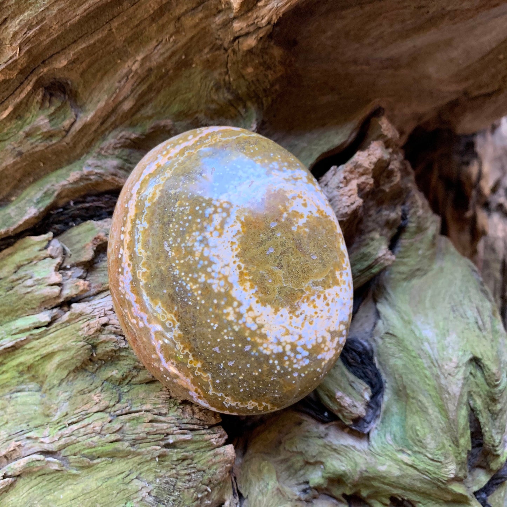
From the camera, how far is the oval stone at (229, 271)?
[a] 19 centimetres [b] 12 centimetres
b
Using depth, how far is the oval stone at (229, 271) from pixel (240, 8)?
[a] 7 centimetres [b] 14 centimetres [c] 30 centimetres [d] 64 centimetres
a
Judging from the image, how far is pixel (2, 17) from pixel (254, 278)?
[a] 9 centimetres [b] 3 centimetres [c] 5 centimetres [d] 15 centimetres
a
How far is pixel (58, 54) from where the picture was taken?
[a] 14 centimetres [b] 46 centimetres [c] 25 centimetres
a
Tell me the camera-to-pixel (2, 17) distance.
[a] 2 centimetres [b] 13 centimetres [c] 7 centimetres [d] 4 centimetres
b
